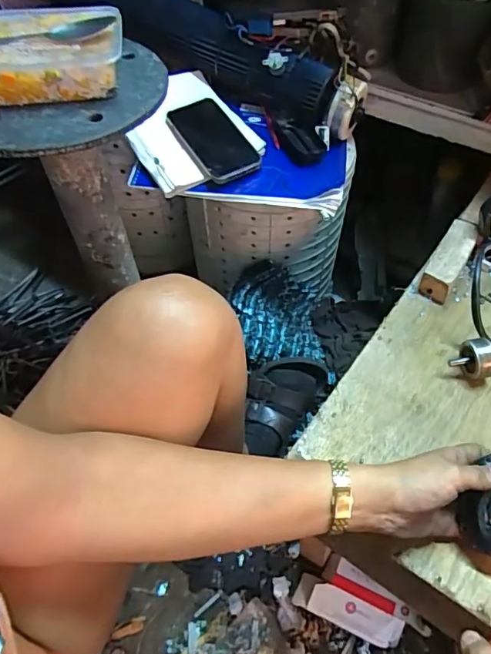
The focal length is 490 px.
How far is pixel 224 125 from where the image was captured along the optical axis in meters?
0.708

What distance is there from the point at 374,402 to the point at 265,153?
40.8cm

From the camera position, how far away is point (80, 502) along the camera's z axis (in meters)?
0.345

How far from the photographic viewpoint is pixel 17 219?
1134mm

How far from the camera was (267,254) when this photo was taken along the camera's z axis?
785mm

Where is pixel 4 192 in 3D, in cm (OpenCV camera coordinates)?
(-50.9, -29.5, 111.5)

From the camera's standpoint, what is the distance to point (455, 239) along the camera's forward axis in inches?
23.97

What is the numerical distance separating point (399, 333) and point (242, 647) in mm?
442

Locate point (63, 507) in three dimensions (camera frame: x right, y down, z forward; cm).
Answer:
(-11.2, 11.3, 33.3)

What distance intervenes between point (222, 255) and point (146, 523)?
54.5 cm

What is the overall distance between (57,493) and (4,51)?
1.172 ft

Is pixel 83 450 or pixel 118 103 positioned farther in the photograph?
pixel 118 103

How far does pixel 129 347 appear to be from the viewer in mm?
375

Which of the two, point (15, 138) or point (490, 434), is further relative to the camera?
point (490, 434)

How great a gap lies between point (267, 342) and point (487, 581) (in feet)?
1.463

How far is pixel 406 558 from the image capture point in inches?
16.73

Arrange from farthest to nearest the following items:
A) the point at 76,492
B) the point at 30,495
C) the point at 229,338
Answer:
the point at 229,338 > the point at 76,492 > the point at 30,495

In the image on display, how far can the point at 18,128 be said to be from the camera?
42.3 centimetres

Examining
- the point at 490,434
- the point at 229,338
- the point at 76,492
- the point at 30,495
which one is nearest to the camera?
the point at 30,495

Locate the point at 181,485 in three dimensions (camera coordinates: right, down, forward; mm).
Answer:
(-42, 111, 361)

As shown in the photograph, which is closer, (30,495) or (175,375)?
(30,495)

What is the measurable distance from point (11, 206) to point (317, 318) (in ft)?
2.375

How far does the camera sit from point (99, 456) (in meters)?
0.356
